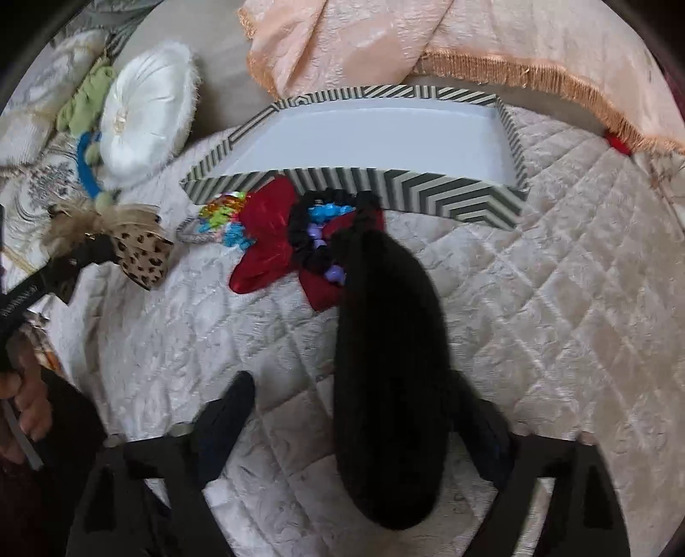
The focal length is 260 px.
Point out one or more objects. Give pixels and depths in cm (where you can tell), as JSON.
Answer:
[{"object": "red satin bow", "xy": [274, 249], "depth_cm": 16.5}, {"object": "striped box", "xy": [428, 189], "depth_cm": 14.9}, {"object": "bead bracelets", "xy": [223, 219]}, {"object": "leopard-print bow", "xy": [146, 253], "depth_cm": 17.2}, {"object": "black scrunchie", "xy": [326, 227], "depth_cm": 14.8}]

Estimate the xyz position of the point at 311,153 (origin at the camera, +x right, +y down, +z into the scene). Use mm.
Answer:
(-37, -163, 251)

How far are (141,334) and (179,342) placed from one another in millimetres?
58

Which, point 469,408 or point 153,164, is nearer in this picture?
point 469,408

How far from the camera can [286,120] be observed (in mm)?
339

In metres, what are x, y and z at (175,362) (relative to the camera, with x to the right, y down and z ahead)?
(-0.119, 0.041, 0.154)

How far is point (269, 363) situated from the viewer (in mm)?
139

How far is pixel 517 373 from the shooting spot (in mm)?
107

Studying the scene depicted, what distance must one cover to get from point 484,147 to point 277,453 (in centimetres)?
30.3

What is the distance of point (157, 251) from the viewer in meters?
0.178

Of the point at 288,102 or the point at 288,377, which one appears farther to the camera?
the point at 288,102

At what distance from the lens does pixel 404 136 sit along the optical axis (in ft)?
0.770

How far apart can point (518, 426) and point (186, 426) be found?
13.6 centimetres

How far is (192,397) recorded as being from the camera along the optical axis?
5.41 inches

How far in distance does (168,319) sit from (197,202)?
0.150 metres

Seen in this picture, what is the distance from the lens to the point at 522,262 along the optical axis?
138 millimetres

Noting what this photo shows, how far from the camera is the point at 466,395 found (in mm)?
89
